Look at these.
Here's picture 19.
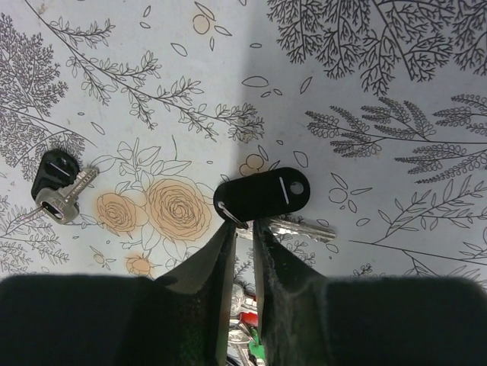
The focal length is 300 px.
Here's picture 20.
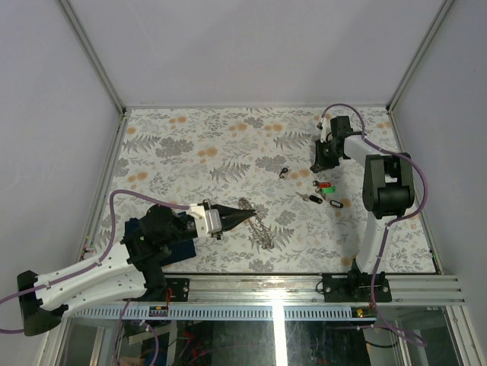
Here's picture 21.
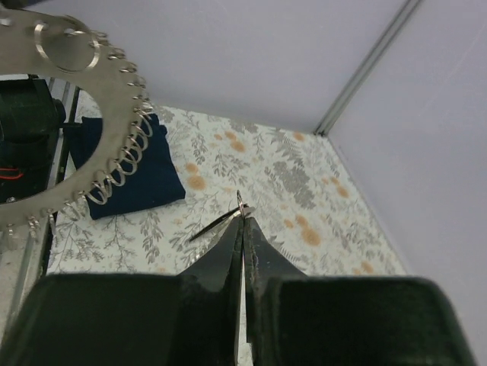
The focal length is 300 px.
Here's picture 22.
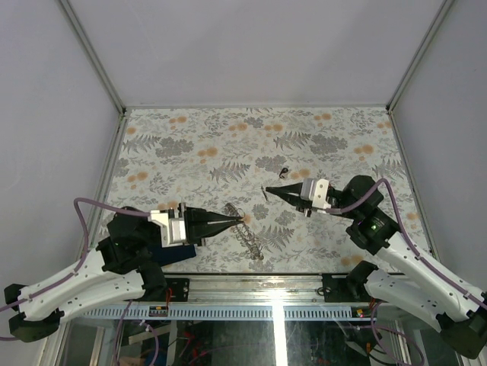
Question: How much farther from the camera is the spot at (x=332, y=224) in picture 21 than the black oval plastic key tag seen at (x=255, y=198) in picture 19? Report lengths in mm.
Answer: 549

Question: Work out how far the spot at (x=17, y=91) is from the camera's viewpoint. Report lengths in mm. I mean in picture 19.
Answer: 158

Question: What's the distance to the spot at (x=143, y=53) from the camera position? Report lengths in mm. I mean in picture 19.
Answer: 132

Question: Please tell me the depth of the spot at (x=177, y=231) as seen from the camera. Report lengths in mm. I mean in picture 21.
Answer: 511

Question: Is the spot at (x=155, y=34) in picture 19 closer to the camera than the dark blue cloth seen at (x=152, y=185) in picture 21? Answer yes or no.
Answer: Yes

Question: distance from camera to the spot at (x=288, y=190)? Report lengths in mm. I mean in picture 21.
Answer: 705

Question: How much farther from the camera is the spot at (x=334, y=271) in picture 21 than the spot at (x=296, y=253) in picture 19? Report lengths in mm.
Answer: 438

